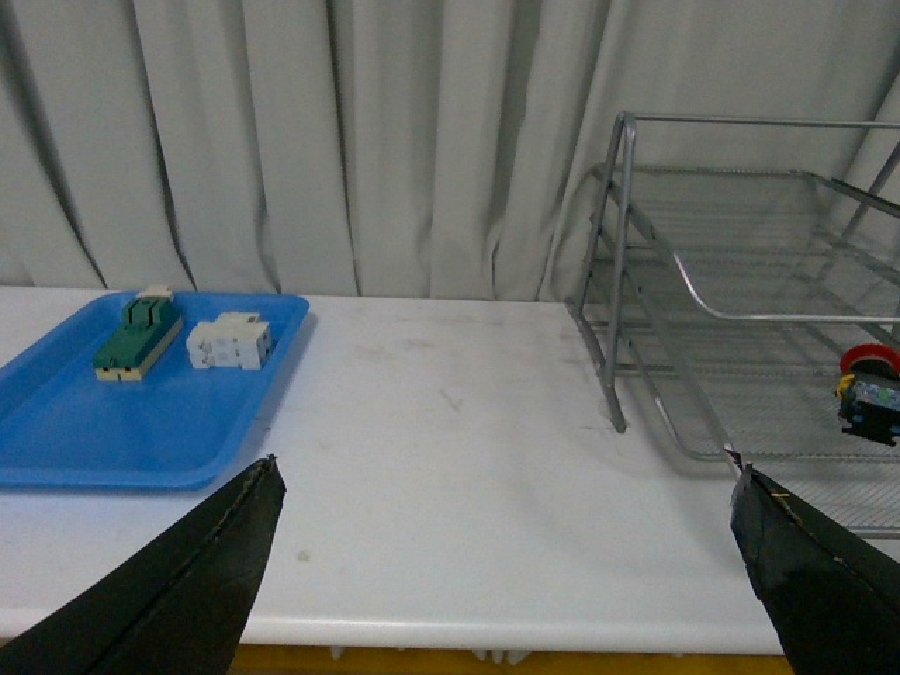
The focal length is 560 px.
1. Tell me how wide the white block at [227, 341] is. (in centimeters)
Approximately 8.1 cm
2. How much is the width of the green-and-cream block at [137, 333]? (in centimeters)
Approximately 5.2 cm
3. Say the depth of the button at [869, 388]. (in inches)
Approximately 14.4 in
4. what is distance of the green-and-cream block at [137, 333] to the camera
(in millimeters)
Approximately 582 mm
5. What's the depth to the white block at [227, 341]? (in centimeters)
Approximately 56.6 cm
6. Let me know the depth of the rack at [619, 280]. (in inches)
Approximately 20.2 in
